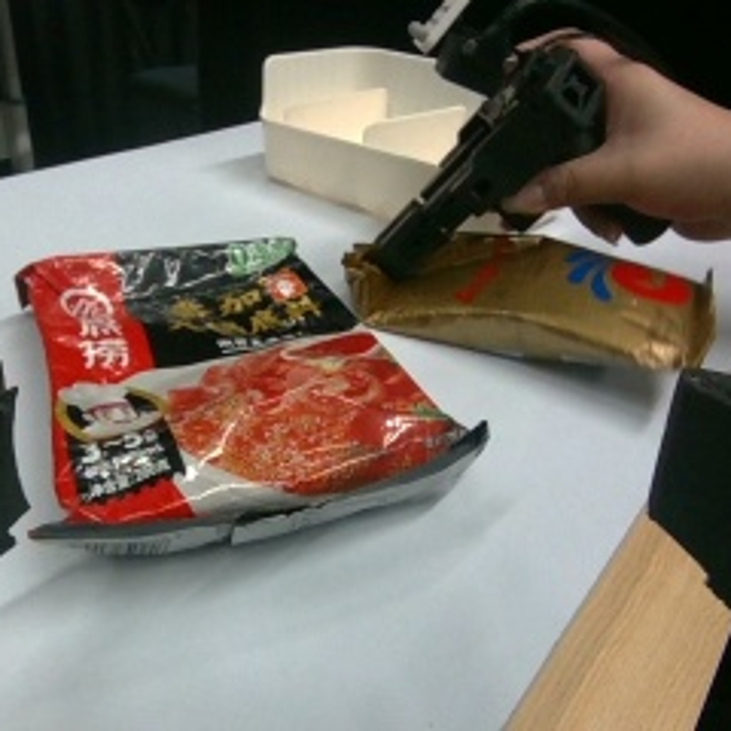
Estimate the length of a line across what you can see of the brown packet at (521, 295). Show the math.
True span ~ 17.4 cm
Edges: (349, 280), (713, 313)
Span in the image = sqrt((713 - 349)**2 + (313 - 280)**2) = 365 px
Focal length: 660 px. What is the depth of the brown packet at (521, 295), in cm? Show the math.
Depth = focal length * true span / span in the image = 660 * 17.4 / 365 = 31.5 cm
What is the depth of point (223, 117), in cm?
151.2
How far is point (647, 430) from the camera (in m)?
0.29
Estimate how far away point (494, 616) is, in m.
0.20
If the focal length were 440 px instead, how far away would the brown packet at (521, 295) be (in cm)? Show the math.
Depth = focal length * true span / span in the image = 440 * 17.4 / 365 = 21.0 cm
